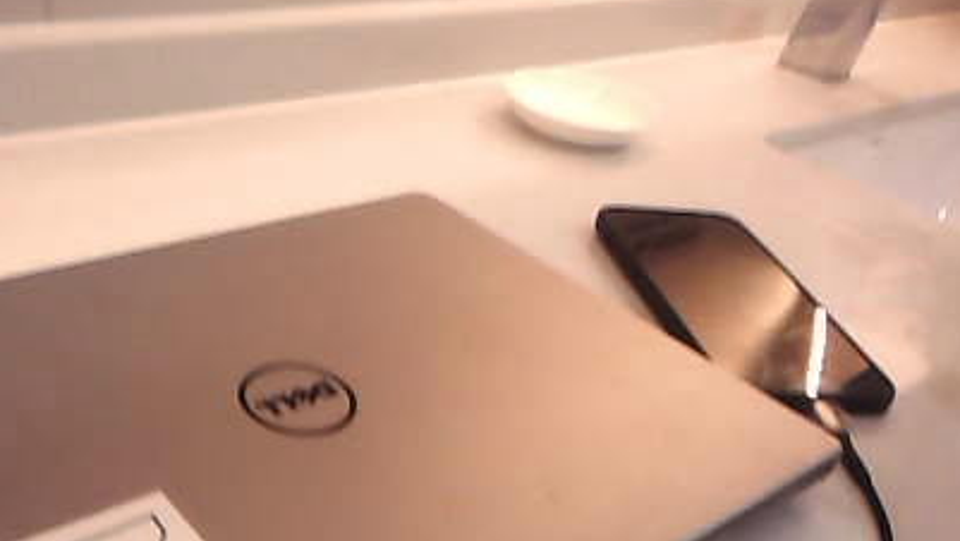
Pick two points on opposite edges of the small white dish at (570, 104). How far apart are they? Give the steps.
Actual size ≈ 9.0 cm
Edges: (509, 93), (642, 120)
Apparent size = √((642 − 509)² + (120 − 93)²) = 136 px
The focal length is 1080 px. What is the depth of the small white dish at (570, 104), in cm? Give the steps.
Depth = focal length × actual size / apparent size = 1080 × 9.0 / 136 = 71.5 cm
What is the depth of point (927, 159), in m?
0.78
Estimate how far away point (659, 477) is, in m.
0.36
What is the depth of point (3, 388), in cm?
34.8
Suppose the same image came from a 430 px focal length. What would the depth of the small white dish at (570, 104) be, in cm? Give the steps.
Depth = focal length × actual size / apparent size = 430 × 9.0 / 136 = 28.5 cm
